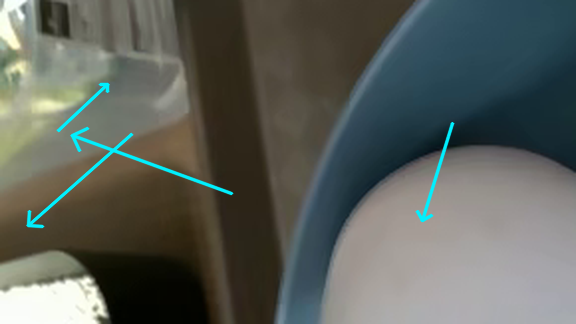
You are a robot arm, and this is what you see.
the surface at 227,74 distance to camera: 20 centimetres.
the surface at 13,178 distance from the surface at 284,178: 15 centimetres.
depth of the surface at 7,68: 15 centimetres.
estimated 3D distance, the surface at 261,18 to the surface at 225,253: 7 centimetres.
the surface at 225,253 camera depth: 20 centimetres.
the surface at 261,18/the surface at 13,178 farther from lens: The surface at 13,178.
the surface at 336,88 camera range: 18 centimetres.
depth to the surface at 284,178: 19 centimetres.
